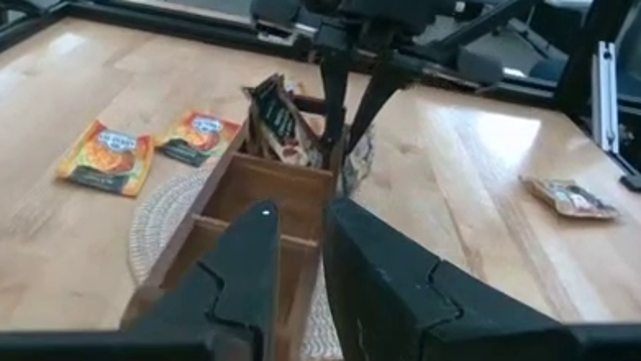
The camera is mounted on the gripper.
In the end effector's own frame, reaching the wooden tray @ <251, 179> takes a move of 8 mm to the left, 106 mm down and 227 mm forward.
